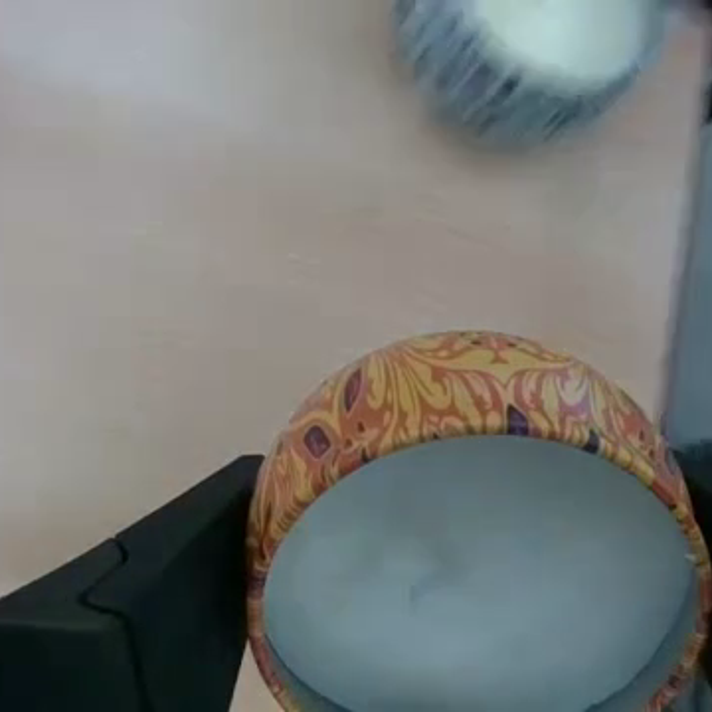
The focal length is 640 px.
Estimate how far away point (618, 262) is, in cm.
17.7
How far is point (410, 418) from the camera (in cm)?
7.0
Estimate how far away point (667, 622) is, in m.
0.081
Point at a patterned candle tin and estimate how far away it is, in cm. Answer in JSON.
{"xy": [481, 534], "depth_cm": 7.7}
